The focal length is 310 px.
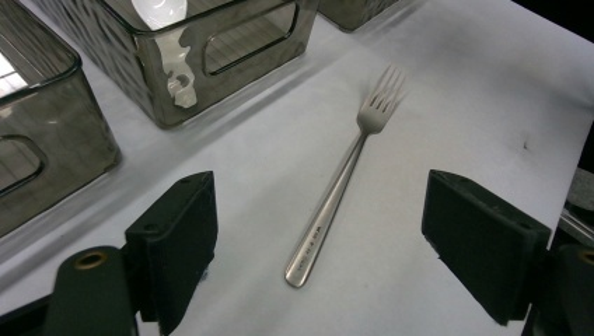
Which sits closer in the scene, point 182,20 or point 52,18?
point 182,20

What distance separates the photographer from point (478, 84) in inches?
12.09

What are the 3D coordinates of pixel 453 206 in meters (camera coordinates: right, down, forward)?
(0.044, 0.011, 0.086)

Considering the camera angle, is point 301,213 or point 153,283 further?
point 301,213

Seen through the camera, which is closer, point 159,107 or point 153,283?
point 153,283

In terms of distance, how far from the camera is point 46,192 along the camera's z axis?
15.4cm

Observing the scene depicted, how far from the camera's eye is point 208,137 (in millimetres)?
210

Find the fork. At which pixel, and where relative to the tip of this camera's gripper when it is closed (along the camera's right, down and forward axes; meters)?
[343,182], offset (0.023, 0.003, 0.099)

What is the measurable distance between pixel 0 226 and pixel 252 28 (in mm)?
225

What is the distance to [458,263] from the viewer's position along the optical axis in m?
0.09

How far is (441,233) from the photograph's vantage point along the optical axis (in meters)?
0.09

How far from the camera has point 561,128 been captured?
299mm

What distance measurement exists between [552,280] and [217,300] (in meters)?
0.14

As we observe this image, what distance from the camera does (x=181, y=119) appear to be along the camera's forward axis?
20.5 centimetres

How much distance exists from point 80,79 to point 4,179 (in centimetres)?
8.9

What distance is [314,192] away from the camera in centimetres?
20.6

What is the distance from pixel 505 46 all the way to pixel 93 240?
0.45 meters

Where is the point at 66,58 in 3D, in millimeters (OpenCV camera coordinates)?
(-103, -49, 135)
